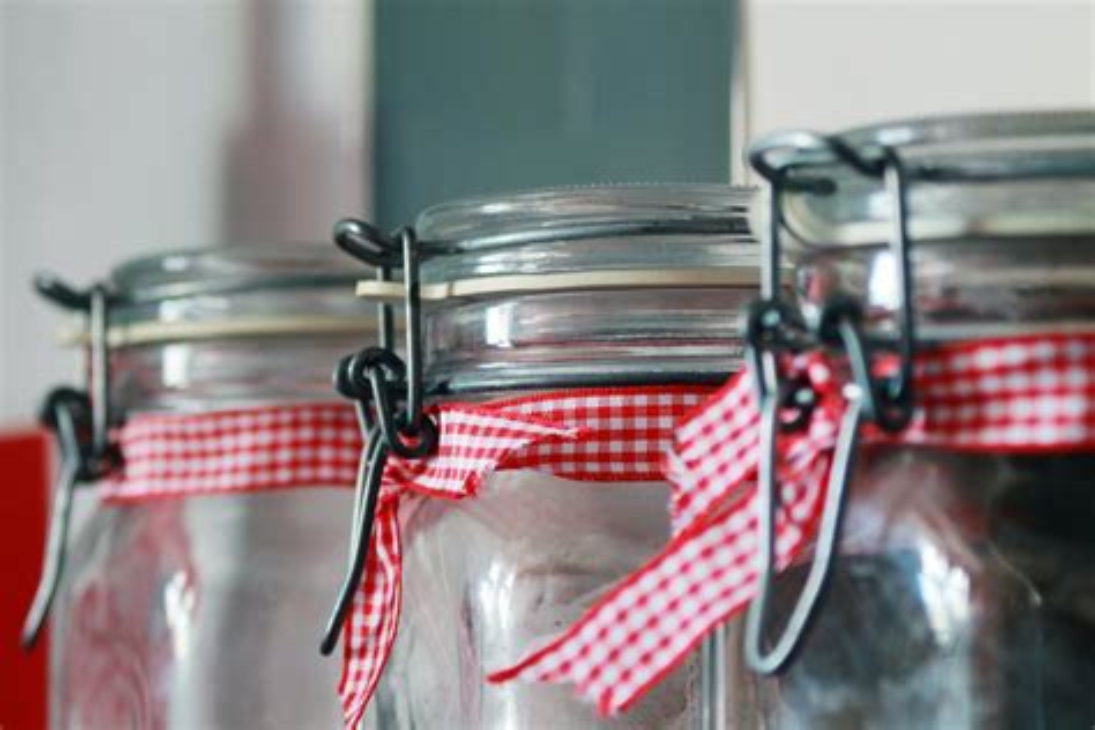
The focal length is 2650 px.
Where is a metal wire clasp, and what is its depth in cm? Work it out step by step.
Position in the image: (800, 396)
Endpoints: (786, 664), (842, 142)
Size in the image = sqrt((842 - 786)^2 + (664 - 142)^2) = 525 px
True size ≈ 8.0 cm
Depth = focal length * true size / size in the image = 2650 * 8.0 / 525 = 40.4 cm
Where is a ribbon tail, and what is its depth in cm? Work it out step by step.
Position in the image: (668, 604)
Endpoints: (495, 682), (823, 490)
Size in the image = sqrt((823 - 495)^2 + (682 - 490)^2) = 380 px
True size ≈ 6.0 cm
Depth = focal length * true size / size in the image = 2650 * 6.0 / 380 = 41.8 cm
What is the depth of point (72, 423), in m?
0.568
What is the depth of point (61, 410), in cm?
56.9
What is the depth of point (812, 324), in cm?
40.9
